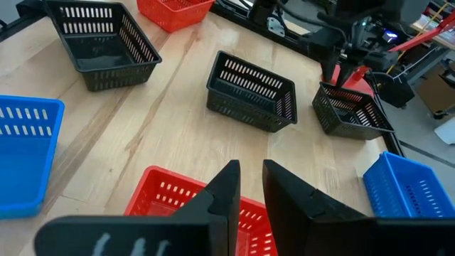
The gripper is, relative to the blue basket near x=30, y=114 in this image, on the right.
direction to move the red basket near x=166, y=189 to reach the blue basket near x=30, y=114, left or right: left
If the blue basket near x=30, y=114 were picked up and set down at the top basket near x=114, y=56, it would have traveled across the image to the right.
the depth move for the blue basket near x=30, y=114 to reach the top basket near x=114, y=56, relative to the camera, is farther
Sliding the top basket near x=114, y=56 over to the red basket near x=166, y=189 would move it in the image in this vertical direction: down.
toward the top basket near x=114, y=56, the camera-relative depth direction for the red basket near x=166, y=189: farther
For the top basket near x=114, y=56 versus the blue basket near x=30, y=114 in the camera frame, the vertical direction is up.
